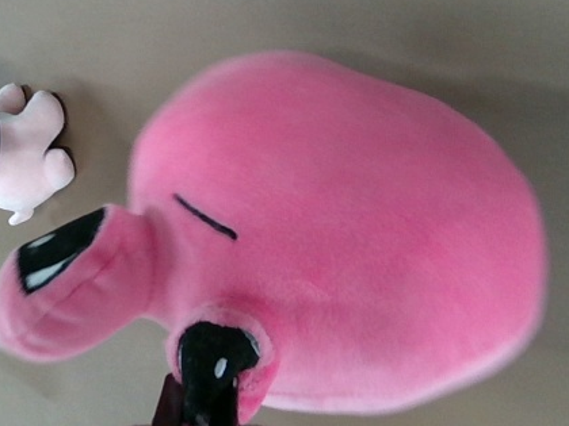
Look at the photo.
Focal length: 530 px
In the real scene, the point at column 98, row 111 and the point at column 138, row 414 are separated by 14.0 inches, point to point.
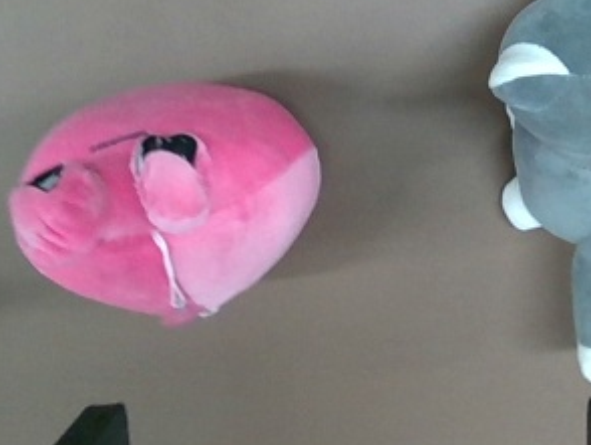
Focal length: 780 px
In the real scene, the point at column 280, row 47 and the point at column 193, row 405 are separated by 11.4 inches, point to point.
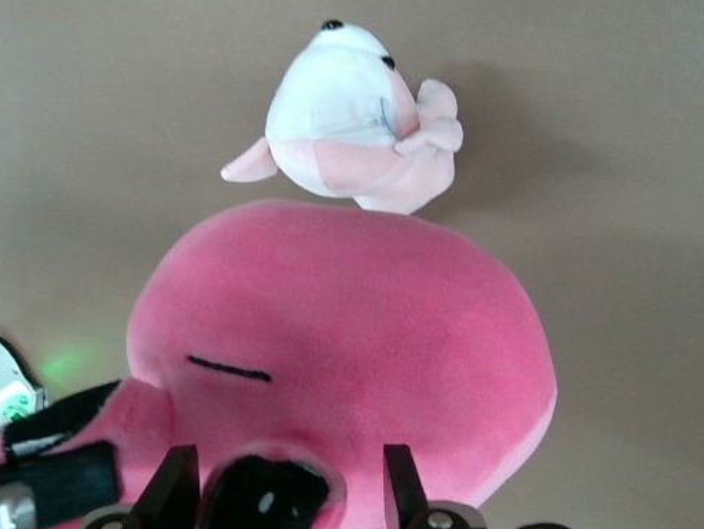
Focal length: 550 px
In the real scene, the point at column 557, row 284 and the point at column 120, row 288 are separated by 21.2 inches, point to point.
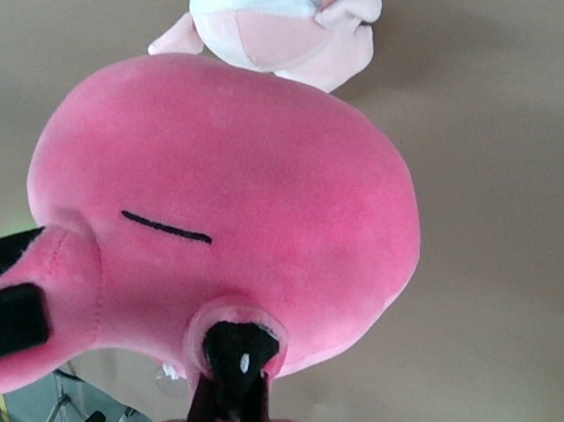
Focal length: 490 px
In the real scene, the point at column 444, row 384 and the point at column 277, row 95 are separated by 19.5 inches, point to point.
